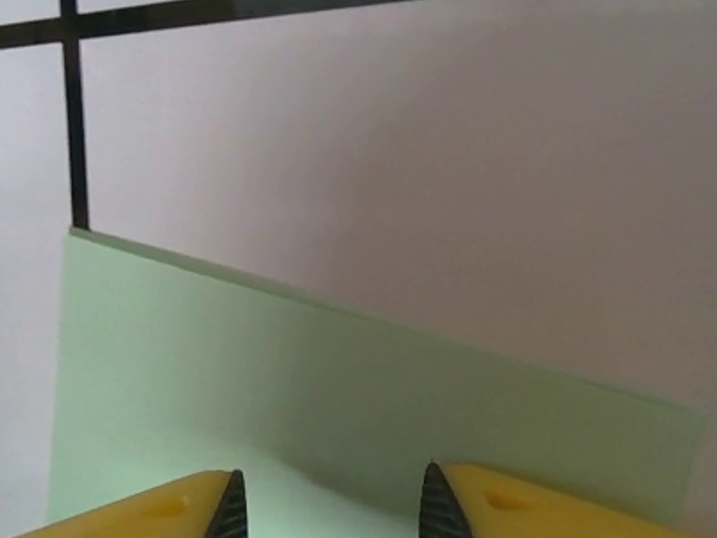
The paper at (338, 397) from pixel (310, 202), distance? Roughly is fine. Estimated: 3 centimeters.
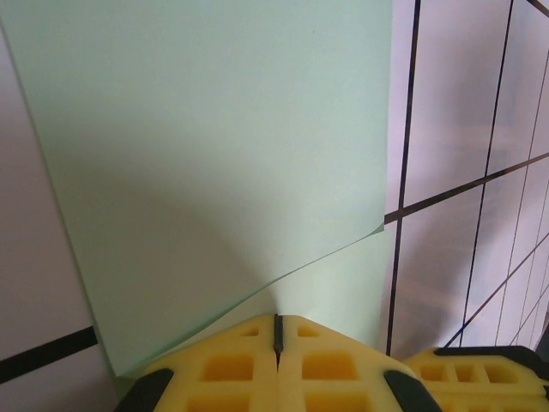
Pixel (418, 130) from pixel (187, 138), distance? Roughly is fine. Estimated: 10 centimeters.
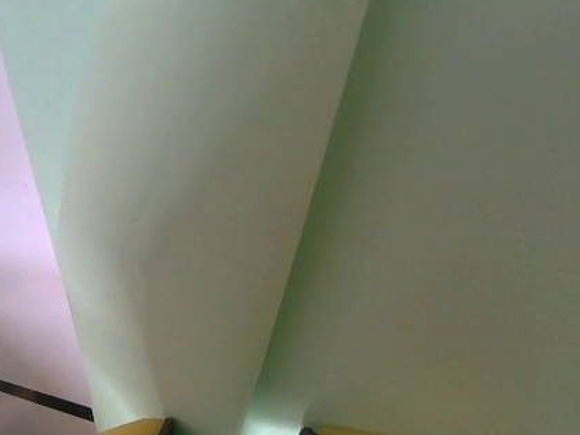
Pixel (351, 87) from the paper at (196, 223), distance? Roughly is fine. Estimated: 3 centimeters.
